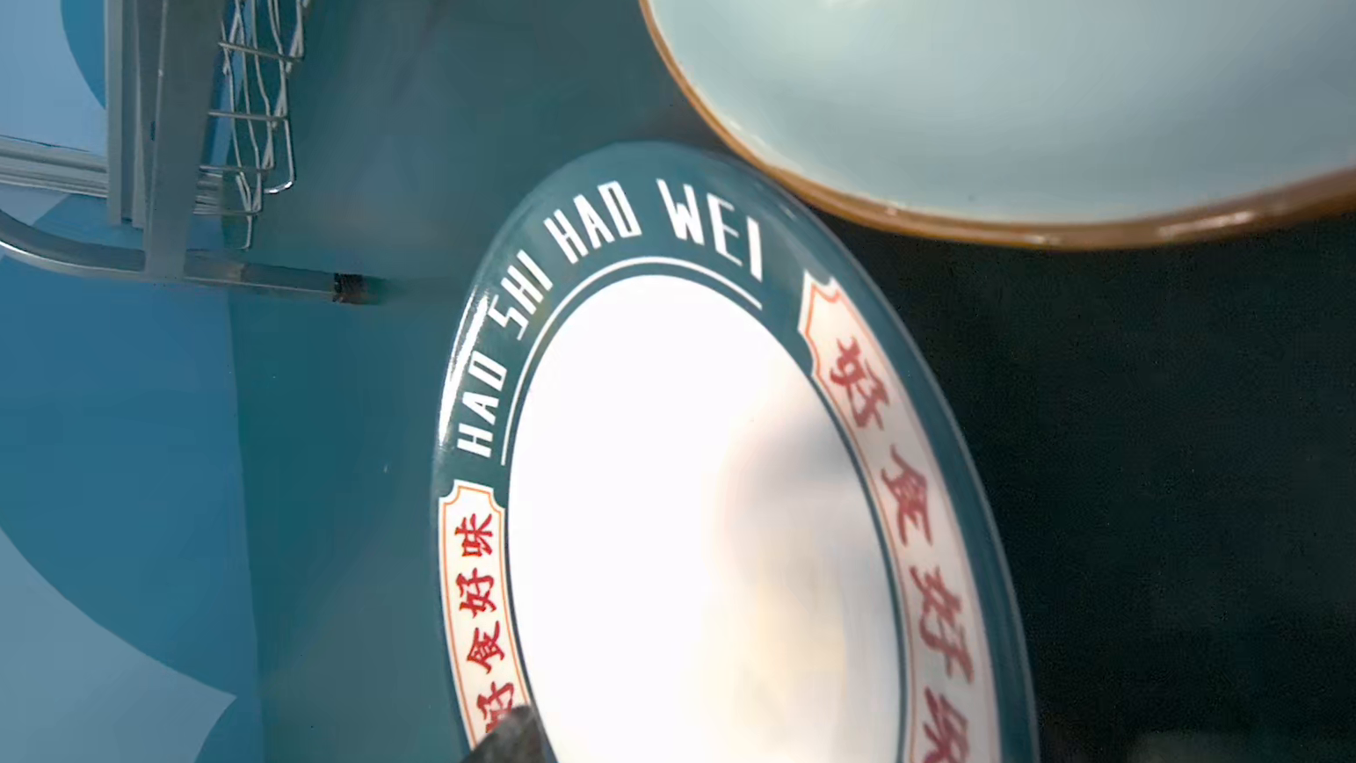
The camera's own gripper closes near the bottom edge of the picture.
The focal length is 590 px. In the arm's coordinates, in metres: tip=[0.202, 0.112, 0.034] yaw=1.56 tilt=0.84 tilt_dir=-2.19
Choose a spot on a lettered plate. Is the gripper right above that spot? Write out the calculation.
Lettered plate: at (725, 578)
Where the gripper would land: (837, 697)
Offset right in the image ~ -0.030 m
Offset up in the image ~ 0.015 m
Image right, in the arm's axes = (cos(yaw), sin(yaw)) = (cos(1.56), sin(1.56)) = (0.011, 1.000)
Image up, in the arm's axes = (-sin(yaw), cos(yaw)) = (-1.000, 0.011)
Move = offset right * image right + offset up * image up = -0.030 * (0.011, 1.000) + 0.015 * (-1.000, 0.011) = (-0.015, -0.030) m
Goal = tip + move = (0.202, 0.112) + (-0.015, -0.030) = (0.187, 0.082) m
Length of the move = sqrt((-0.015)**2 + (-0.030)**2) = 0.034 m
Lined up (within 0.02 m)? 0.034 >= 0.02, so no
